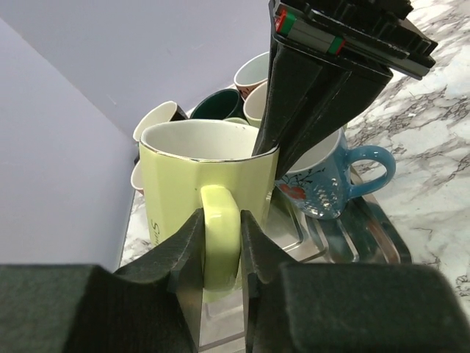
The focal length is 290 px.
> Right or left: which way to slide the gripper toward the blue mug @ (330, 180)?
Right.
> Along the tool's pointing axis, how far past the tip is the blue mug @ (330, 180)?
About 8.4 cm.
